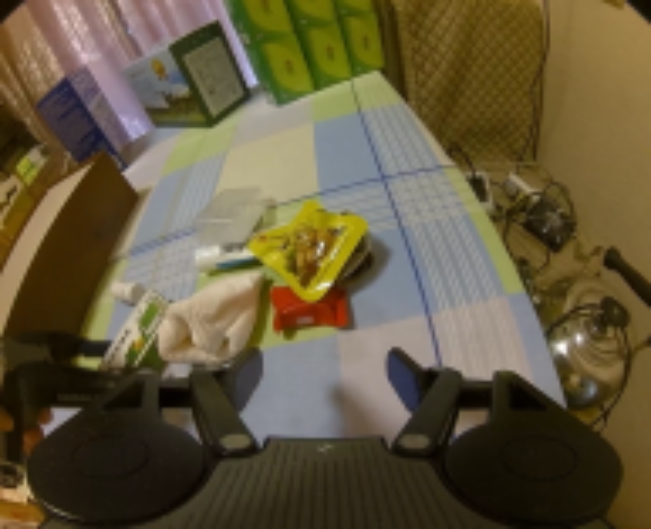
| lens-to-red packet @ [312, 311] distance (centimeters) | 24 |
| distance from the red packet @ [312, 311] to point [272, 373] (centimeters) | 6 |
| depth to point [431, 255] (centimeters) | 26 |
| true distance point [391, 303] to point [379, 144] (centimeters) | 22 |
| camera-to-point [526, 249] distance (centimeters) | 55 |
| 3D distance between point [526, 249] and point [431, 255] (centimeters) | 45 |
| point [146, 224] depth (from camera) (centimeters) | 39 |
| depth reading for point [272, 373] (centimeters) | 24 |
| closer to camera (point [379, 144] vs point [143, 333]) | point [143, 333] |
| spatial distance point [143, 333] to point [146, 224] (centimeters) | 23 |
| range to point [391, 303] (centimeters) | 24 |
